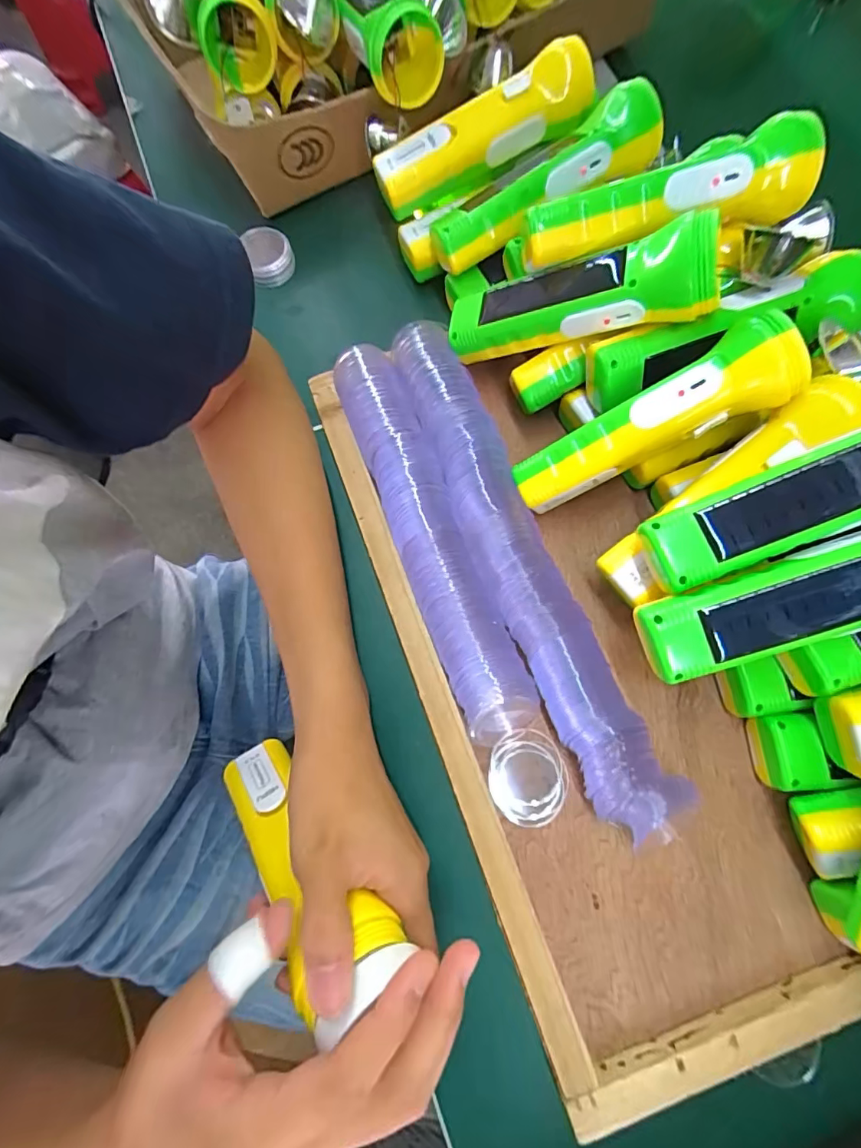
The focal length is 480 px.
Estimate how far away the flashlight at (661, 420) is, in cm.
29.1
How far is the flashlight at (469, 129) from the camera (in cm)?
36.1
